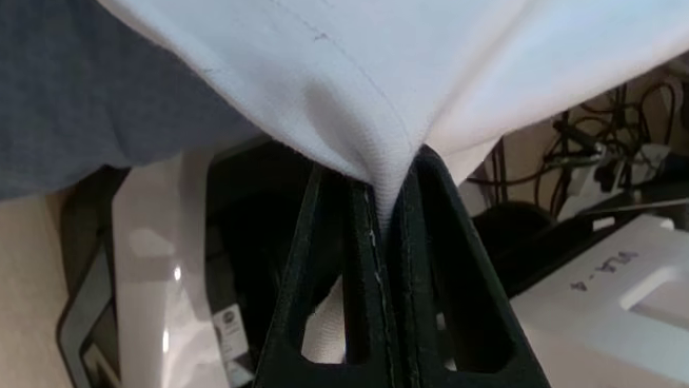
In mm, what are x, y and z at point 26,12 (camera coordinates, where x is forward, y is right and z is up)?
(212, -101, 58)

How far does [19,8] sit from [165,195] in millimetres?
408

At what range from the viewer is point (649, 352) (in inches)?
14.68

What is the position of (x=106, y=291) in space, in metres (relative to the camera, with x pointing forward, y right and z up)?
(0.626, -0.220, -0.090)

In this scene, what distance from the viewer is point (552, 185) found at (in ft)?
4.178

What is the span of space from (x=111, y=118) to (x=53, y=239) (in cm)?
62.5

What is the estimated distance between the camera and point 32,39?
218mm

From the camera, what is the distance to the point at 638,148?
4.656 feet

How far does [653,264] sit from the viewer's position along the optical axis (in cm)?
45.2

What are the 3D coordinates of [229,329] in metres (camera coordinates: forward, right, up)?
(0.725, -0.123, -0.143)

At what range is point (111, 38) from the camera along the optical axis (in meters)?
0.237

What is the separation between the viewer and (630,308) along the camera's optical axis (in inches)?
16.86

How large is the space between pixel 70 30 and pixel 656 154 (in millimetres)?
1439

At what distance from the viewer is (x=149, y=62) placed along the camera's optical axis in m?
0.252

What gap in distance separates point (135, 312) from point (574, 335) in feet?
1.309

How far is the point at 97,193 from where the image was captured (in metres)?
0.631
